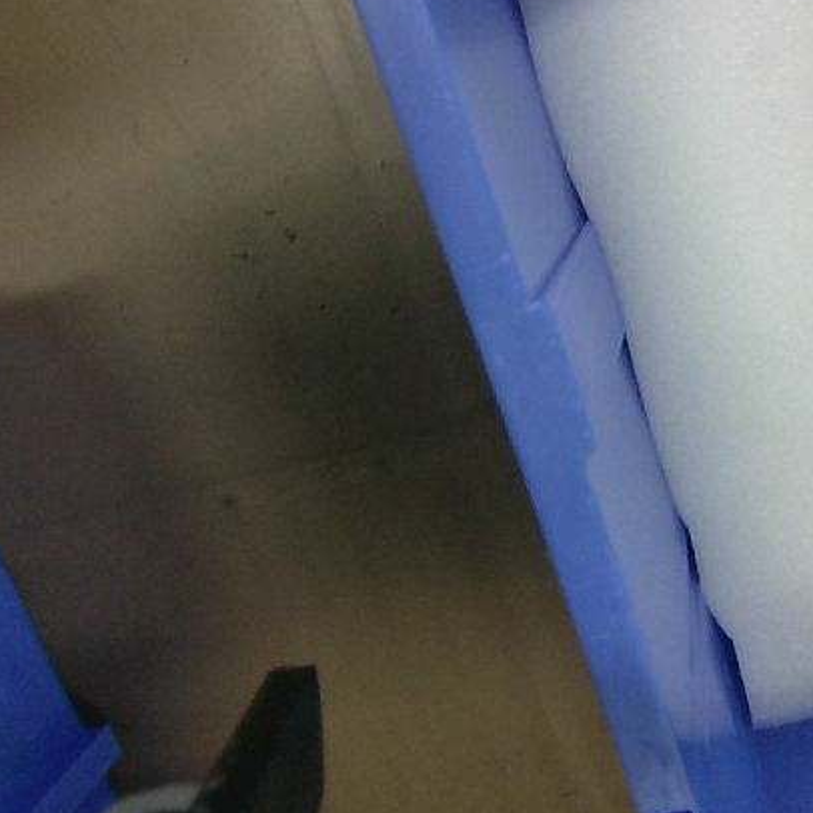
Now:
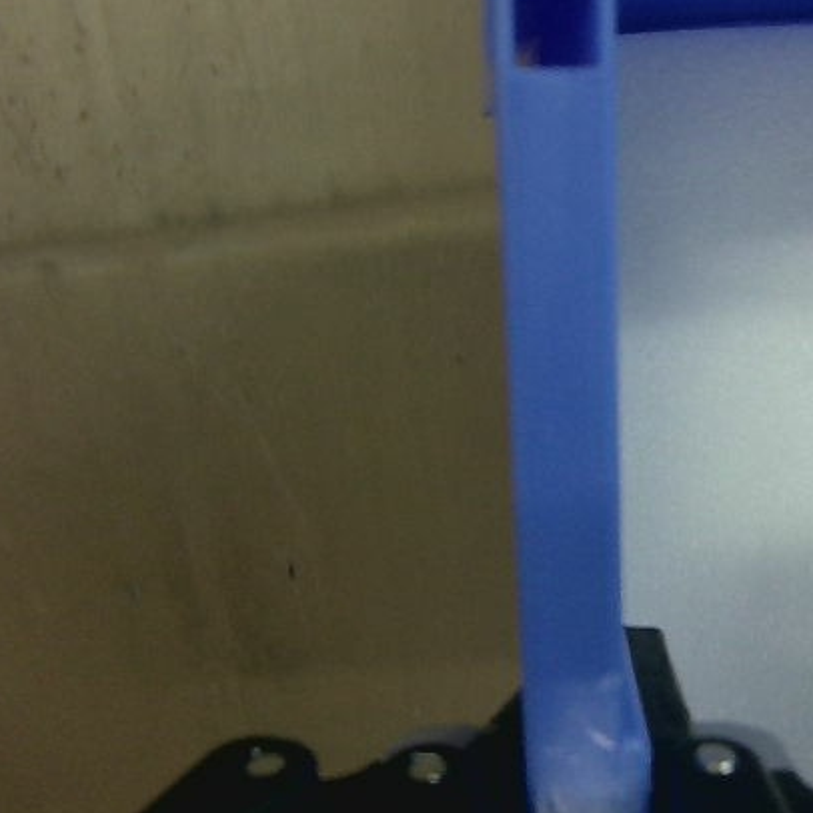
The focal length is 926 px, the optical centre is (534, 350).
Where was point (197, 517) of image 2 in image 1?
[552, 692]
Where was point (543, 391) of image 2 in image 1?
moved
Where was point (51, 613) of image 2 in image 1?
[421, 786]
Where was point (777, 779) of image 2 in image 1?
on the gripper
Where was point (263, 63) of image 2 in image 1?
hidden
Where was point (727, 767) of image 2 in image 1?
on the gripper
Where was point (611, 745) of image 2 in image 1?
moved
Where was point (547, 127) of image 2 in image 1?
moved
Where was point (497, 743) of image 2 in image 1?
on the gripper
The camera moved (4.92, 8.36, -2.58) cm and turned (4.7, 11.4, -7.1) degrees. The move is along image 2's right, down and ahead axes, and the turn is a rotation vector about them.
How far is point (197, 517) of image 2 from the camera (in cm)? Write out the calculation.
Match in image 1: (552, 692)
Lens distortion: small
Corrected for the turn = (552, 692) rotated by (-4.7, -11.4, 7.1) degrees = (313, 777)
Parallax in y = 777 - 517 = 260 px
Pixels from centre = 777 - 350 = 427 px
Depth = (focal length × move down - pixels from centre × move ahead) / parallax = (926 × 8.36 - 427 × (-2.58)) / 260 = (7741.36 - (-1101.66)) / 260 = 8843.02 / 260 = 34.0 cm
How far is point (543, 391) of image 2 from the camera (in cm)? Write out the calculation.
Match in image 1: it moved, so can't triangulate
Depth by eye ≈ 9.3 cm
